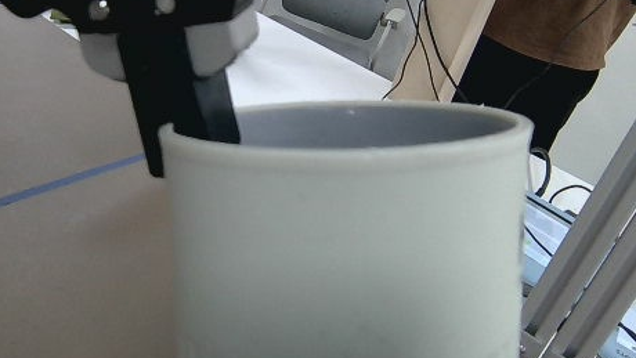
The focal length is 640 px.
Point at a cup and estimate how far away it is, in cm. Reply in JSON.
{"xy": [349, 289], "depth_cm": 14.2}
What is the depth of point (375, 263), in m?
0.141
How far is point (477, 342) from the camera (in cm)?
15.2
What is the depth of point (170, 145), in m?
0.158
